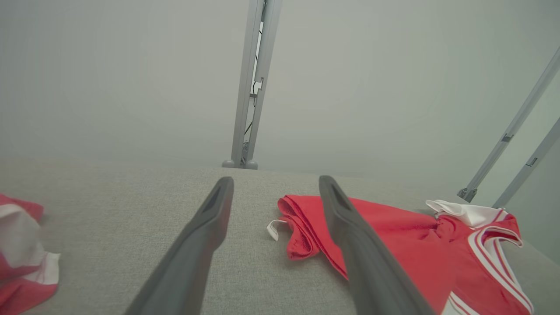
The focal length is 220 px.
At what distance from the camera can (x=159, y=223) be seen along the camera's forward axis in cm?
23.6

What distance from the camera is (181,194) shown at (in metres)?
0.293

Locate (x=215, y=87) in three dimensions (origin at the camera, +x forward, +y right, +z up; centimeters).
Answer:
(56.3, -16.8, 17.3)

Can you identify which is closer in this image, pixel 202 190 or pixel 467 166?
pixel 202 190

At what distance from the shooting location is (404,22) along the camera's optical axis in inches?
22.86

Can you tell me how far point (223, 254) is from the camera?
218 millimetres

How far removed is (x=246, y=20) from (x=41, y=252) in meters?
0.540

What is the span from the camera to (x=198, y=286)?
67 millimetres

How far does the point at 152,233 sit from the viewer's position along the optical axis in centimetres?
22.3

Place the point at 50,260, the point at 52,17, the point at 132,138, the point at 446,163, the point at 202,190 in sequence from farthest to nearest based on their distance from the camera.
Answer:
1. the point at 446,163
2. the point at 132,138
3. the point at 52,17
4. the point at 202,190
5. the point at 50,260

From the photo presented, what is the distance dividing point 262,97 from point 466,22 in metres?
0.643

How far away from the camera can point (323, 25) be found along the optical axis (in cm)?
55.3

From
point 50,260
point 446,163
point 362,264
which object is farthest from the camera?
point 446,163

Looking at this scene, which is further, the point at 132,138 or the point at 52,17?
the point at 132,138

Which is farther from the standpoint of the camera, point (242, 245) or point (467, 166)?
point (467, 166)

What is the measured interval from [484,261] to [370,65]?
537mm

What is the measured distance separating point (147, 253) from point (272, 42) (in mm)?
529

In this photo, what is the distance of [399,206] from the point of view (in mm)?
392

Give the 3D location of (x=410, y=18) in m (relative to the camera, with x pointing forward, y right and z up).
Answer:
(0.578, 0.365, 0.375)

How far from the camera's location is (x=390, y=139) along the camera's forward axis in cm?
75.2

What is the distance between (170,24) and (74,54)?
0.751 feet

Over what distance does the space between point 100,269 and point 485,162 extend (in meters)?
1.243

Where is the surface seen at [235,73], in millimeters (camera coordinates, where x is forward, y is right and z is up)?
(559, -114, 207)
